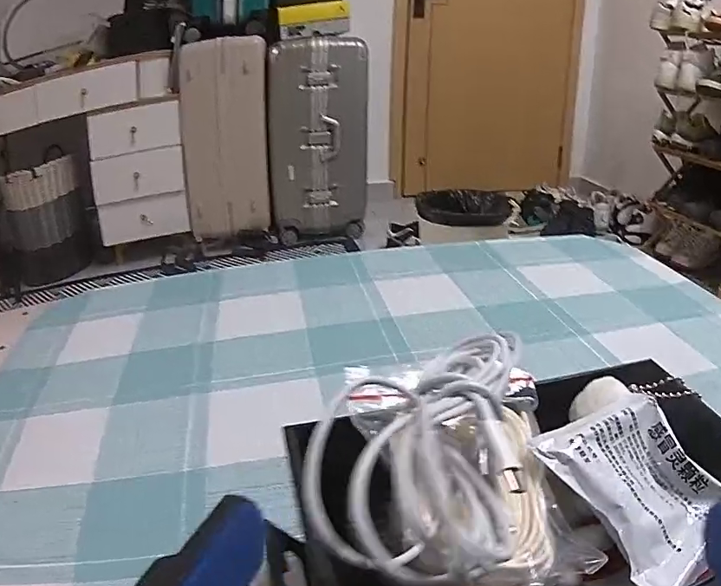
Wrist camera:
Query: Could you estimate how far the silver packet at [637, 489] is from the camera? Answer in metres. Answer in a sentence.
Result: The depth of the silver packet at [637, 489] is 0.16 m.
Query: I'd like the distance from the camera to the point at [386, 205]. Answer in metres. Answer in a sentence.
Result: The point at [386, 205] lies at roughly 2.34 m from the camera.
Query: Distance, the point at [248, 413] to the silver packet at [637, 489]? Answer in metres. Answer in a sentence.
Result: The actual distance between the point at [248, 413] and the silver packet at [637, 489] is close to 0.24 m.
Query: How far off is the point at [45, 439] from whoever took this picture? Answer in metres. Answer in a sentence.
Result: The depth of the point at [45, 439] is 0.31 m.
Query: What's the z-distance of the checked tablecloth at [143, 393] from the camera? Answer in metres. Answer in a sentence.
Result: The distance between the lens and the checked tablecloth at [143, 393] is 0.36 m.
